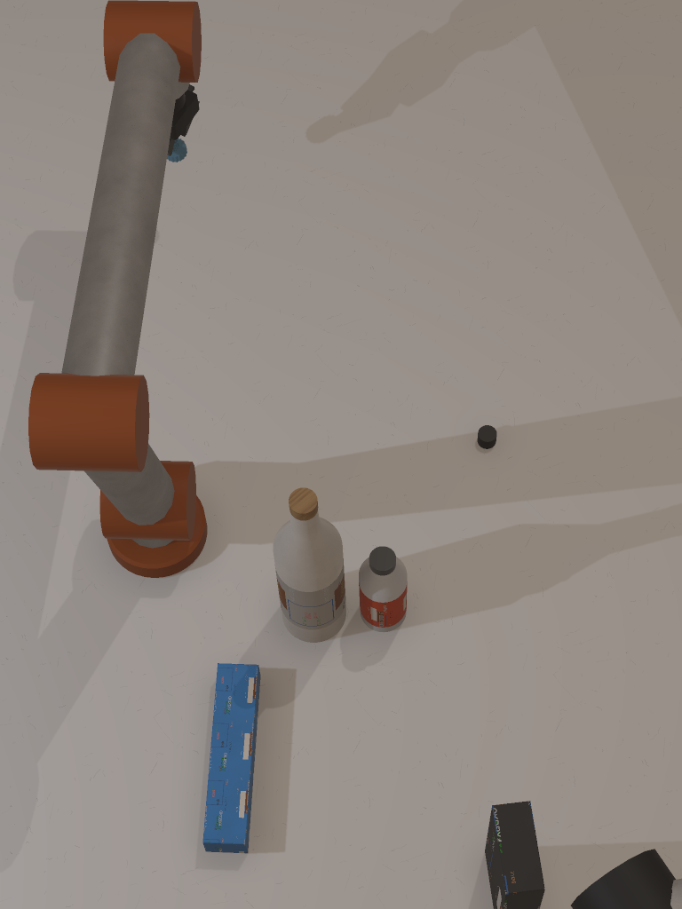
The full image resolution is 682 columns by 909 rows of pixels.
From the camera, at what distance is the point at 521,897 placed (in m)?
1.874

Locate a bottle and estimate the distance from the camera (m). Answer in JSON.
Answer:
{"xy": [310, 571], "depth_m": 1.996}

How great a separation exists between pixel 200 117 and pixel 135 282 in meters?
0.739

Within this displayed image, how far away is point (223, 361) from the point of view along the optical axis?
2346mm

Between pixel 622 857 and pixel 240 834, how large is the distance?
421 millimetres

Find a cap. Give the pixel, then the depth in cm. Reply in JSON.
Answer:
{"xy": [487, 437], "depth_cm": 226.5}

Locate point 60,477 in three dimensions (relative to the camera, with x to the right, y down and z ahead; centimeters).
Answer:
(-34.4, 2.8, 227.7)

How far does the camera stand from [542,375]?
2.326 metres

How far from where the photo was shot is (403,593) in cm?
210.2

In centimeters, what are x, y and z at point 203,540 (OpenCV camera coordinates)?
(-16.4, 10.2, 221.4)

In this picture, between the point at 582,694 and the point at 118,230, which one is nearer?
the point at 118,230

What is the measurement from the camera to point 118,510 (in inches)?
83.22

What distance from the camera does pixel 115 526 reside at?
6.971 feet

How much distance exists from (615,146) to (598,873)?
98.4cm

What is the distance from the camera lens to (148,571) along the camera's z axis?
2.190 metres

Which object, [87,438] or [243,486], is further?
[243,486]

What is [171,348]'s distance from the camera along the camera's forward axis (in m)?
2.357

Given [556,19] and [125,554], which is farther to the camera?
[556,19]

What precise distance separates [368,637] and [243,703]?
174mm
